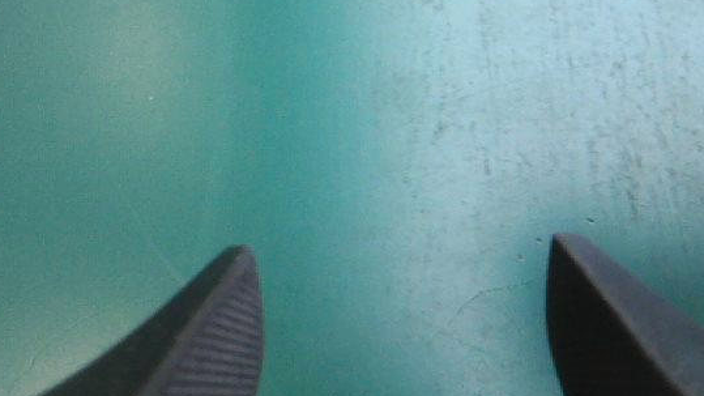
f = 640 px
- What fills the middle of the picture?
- It is a teal surface with scuffs and fine marks on it.
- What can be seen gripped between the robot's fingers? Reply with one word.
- Nothing
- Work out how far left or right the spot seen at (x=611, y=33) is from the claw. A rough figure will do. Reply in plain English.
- It's 5 in right.
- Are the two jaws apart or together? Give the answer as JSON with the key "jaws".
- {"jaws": "apart"}
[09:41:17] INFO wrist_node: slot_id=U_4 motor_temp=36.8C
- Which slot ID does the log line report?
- The log line reports slot ID U_4.
